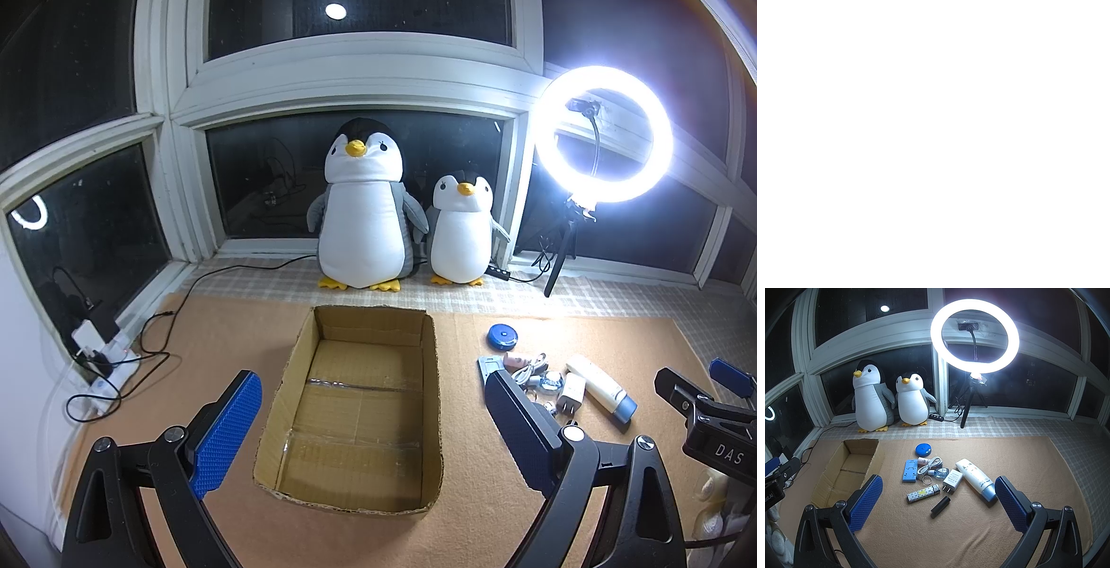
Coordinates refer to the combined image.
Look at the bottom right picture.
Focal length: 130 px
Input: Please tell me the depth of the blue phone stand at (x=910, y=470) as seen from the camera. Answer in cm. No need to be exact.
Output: 36
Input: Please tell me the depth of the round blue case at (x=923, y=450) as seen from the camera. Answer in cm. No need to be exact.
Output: 41
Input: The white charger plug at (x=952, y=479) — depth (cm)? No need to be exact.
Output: 32
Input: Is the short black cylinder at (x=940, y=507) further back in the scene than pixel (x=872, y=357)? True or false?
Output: false
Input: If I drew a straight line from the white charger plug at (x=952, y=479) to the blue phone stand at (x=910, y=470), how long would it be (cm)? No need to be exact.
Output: 12
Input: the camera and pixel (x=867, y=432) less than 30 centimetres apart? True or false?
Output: false
